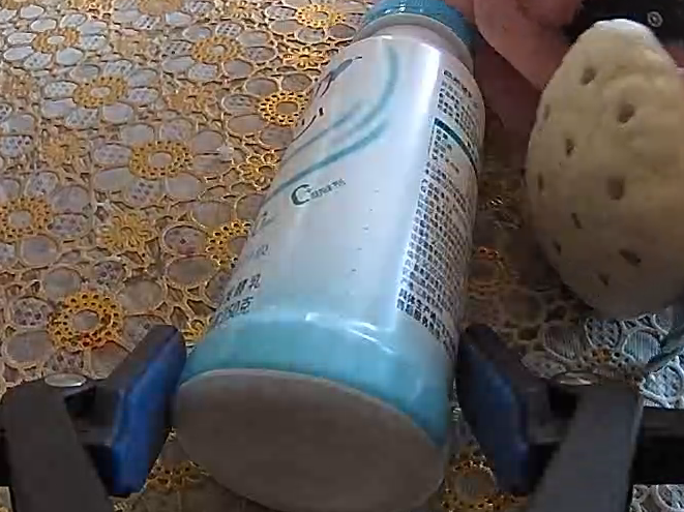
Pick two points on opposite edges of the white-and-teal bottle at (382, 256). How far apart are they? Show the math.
Actual size ≈ 4.3 cm
Edge pixels: (248, 240), (467, 267)
Size in pixels = sqrt((467 - 248)^2 + (267 - 240)^2) = 221 px
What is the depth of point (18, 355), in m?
0.181
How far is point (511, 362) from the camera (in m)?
0.114
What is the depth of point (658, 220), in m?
0.154
